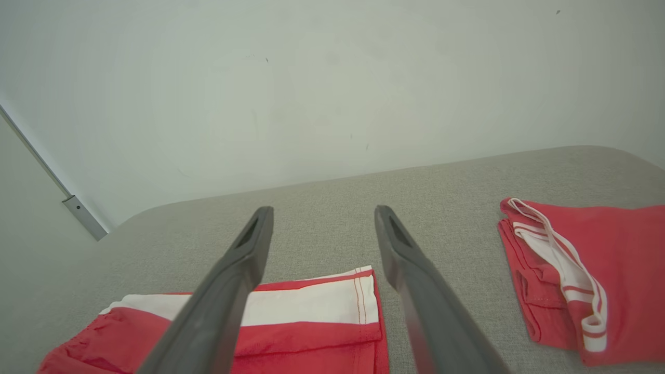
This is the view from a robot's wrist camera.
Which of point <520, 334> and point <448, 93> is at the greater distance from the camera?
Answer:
Point <448, 93>
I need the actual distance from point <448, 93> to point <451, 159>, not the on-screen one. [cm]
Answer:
Roughly 15.4 cm
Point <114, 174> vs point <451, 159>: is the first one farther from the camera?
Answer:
Yep
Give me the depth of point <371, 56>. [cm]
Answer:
Roughly 51.5 cm
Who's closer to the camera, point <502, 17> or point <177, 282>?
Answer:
Point <177, 282>
